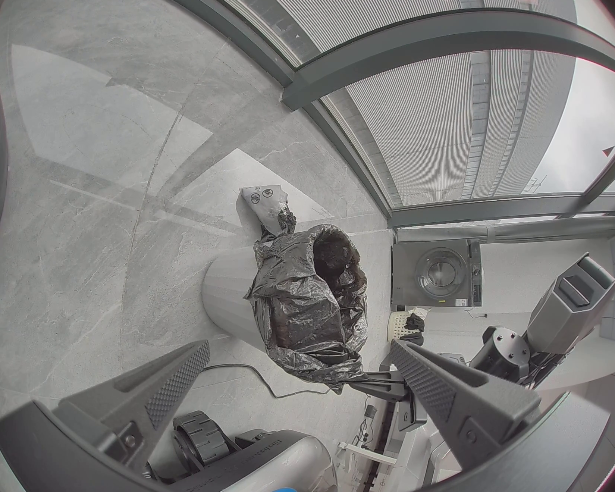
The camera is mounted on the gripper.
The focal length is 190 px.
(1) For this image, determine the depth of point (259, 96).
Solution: 49.7 cm.
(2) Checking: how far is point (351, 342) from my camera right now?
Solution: 26.0 cm.
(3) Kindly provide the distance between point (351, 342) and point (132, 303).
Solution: 35.2 cm.
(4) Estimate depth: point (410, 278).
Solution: 160.4 cm.
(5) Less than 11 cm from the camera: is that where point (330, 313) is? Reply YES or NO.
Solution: NO.
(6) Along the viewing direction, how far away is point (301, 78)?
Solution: 54.5 cm.
